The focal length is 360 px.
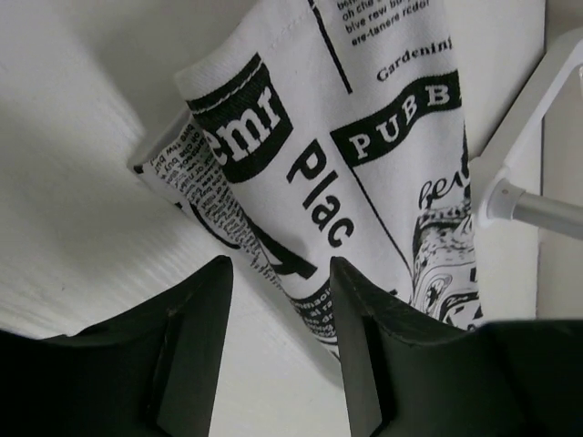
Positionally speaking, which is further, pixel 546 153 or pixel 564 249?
pixel 564 249

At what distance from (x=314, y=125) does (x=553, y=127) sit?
0.415 metres

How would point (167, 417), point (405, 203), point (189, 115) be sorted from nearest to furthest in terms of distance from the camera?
1. point (167, 417)
2. point (189, 115)
3. point (405, 203)

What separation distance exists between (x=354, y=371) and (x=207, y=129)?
8.3 cm

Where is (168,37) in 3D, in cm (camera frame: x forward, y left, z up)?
(12.4, 4.4, 6.5)

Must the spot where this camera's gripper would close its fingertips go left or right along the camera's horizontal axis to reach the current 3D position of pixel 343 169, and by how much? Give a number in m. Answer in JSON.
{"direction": "right", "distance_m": 0.026}

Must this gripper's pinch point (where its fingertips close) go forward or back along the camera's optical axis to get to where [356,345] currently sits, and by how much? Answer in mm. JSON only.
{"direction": "back", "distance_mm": 62}

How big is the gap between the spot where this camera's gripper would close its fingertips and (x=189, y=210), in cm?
4.4

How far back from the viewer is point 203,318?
10.2 centimetres

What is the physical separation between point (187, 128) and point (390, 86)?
7.8 cm

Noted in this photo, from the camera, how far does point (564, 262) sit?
0.594 m

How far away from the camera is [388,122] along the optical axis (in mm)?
143

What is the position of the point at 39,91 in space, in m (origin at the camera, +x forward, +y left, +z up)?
(0.106, 0.077, 0.040)

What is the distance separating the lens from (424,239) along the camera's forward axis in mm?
226

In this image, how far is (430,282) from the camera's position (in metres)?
0.273

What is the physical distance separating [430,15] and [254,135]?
74mm

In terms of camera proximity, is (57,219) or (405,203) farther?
(405,203)

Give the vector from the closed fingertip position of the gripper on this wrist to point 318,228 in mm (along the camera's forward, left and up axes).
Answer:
(1, -16, 14)

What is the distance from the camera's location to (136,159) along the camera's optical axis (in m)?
0.131

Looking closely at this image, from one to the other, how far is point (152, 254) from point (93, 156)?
45 millimetres

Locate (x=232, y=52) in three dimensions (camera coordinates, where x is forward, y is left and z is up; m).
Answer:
(0.104, 0.018, 0.050)

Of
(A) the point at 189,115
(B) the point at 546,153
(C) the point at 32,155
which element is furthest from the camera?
(B) the point at 546,153

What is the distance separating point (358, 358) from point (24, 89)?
0.121m

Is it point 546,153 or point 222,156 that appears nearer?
point 222,156

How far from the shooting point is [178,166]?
133 mm

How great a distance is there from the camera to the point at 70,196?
12.1 cm

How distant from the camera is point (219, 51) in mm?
103
